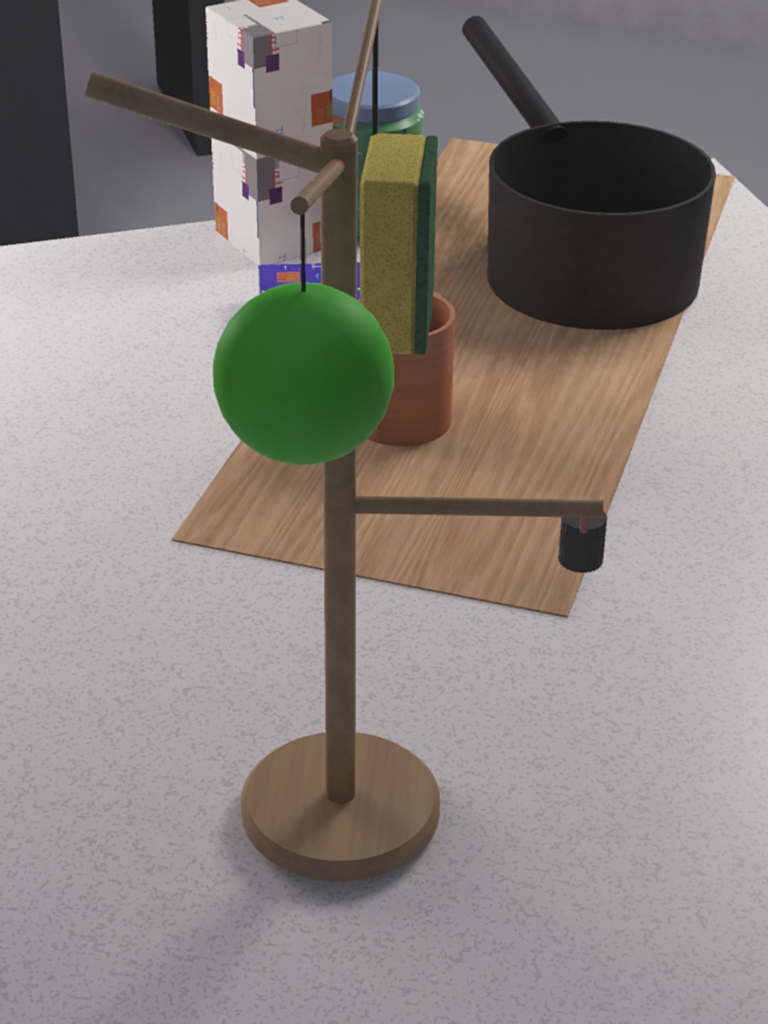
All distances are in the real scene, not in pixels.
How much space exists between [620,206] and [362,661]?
585mm

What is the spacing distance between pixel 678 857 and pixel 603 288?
0.546 metres

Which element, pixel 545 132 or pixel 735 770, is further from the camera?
pixel 545 132

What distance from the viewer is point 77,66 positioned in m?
3.778

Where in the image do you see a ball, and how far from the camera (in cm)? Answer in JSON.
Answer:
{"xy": [303, 374], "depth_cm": 66.7}

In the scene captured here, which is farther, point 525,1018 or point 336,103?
point 336,103

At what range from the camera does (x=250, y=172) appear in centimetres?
146.0

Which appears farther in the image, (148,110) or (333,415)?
(148,110)

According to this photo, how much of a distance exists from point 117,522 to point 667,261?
46.3cm

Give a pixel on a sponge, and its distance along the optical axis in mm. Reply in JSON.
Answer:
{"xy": [399, 237], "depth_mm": 930}

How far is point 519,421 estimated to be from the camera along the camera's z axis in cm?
130.9

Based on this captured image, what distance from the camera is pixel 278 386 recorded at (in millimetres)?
668

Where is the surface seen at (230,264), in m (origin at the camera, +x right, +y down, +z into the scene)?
(-0.121, -0.195, 1.501)

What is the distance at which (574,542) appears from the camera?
88.3 centimetres

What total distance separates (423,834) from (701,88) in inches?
117.64

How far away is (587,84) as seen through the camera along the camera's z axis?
3728 millimetres

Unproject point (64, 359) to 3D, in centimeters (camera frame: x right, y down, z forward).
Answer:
(-23.1, -11.0, 137.6)

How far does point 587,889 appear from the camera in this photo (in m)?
0.948

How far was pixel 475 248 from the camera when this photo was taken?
1525mm
